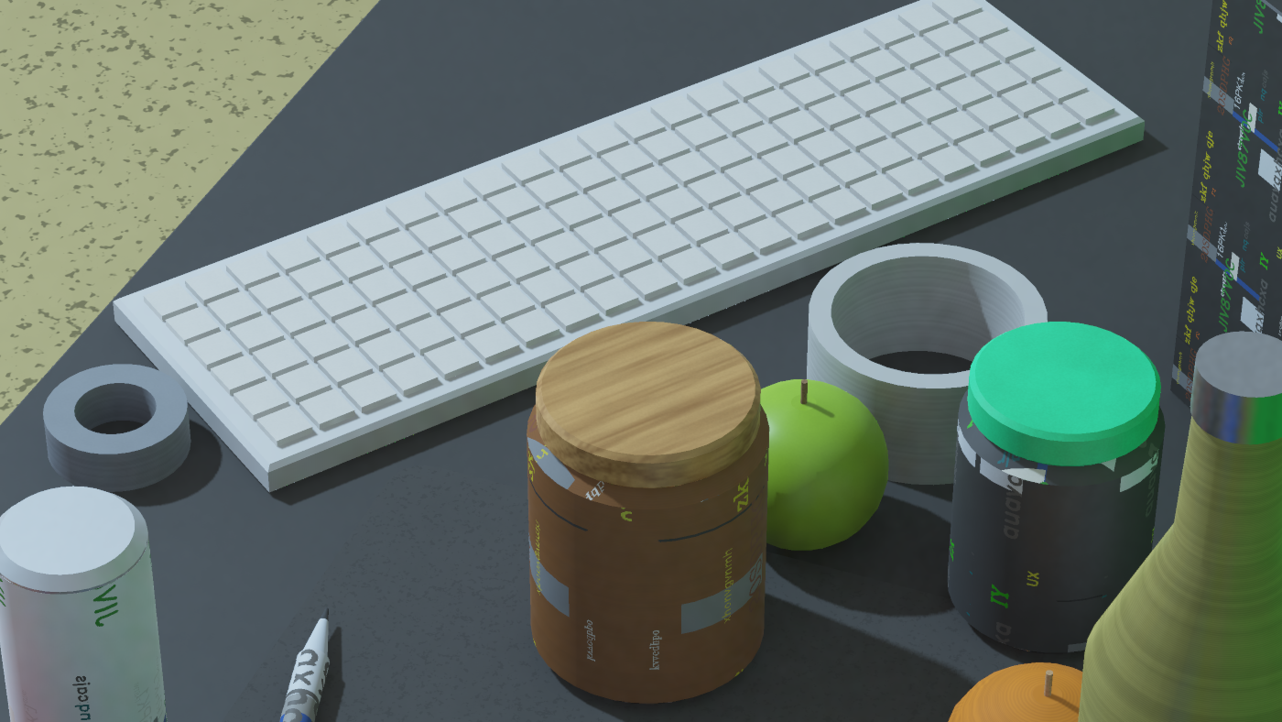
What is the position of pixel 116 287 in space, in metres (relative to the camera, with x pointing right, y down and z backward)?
(-0.391, -0.055, -2.930)

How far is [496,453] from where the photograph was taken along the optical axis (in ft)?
5.07

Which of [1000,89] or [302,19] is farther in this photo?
[302,19]

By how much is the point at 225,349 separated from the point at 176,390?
0.110ft

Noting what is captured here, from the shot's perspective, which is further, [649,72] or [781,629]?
[649,72]

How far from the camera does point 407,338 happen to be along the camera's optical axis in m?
1.58

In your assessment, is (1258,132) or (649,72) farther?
(649,72)

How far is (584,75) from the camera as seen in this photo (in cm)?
175.4

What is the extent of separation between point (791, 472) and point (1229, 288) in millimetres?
192

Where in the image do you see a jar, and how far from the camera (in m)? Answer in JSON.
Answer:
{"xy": [647, 512], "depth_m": 1.369}

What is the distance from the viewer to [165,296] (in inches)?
62.92

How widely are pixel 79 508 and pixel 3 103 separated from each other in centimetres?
185.1

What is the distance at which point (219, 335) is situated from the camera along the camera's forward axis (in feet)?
5.18

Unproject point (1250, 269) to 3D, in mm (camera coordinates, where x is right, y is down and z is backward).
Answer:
(232, -35, -1497)

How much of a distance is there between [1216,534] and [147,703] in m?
0.40

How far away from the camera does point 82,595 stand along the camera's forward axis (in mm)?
1288

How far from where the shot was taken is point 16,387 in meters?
2.84

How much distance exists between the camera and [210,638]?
4.796ft
